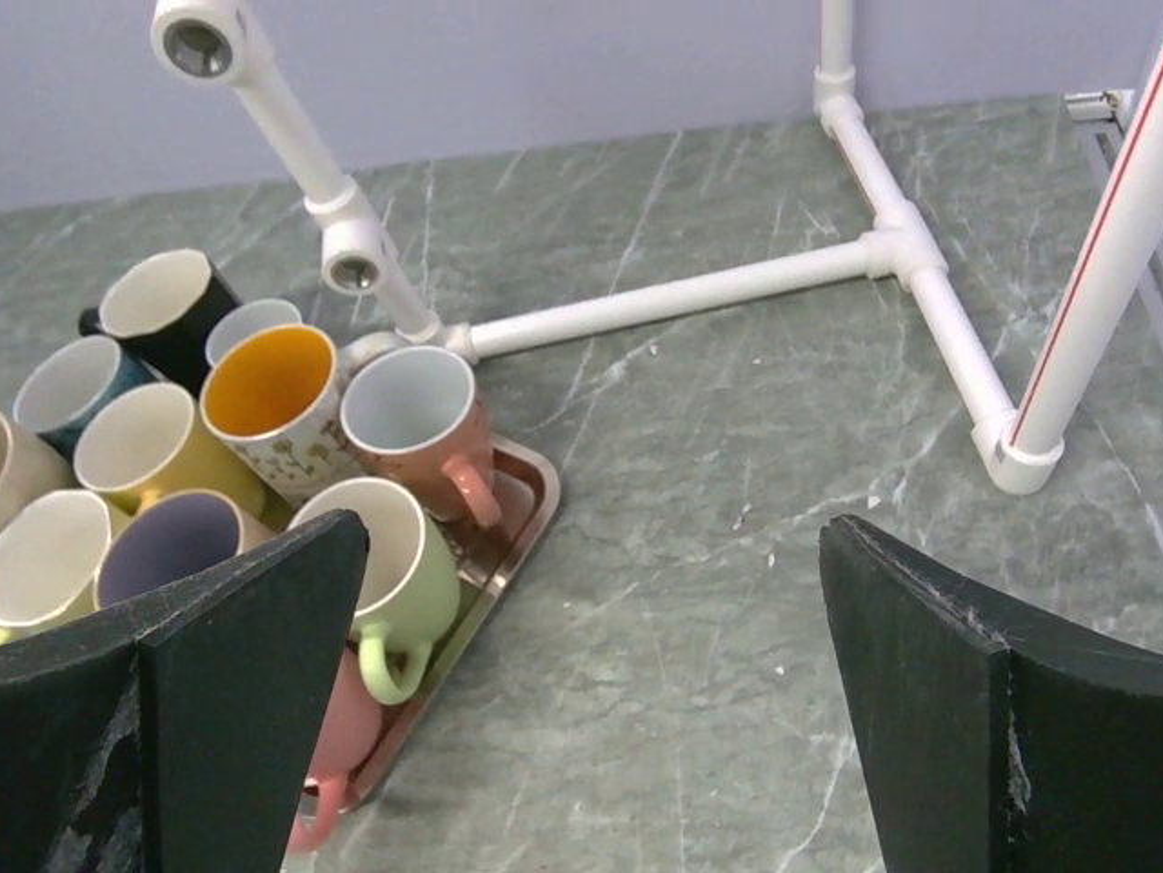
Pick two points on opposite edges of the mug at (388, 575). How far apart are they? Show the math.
Actual span ≈ 11.7 cm
Opposite edges: (344, 482), (428, 660)
Span in pixels = √((428 − 344)² + (660 − 482)²) = 197 px
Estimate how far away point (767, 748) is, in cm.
42.7
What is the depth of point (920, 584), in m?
0.104
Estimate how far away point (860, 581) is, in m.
0.125
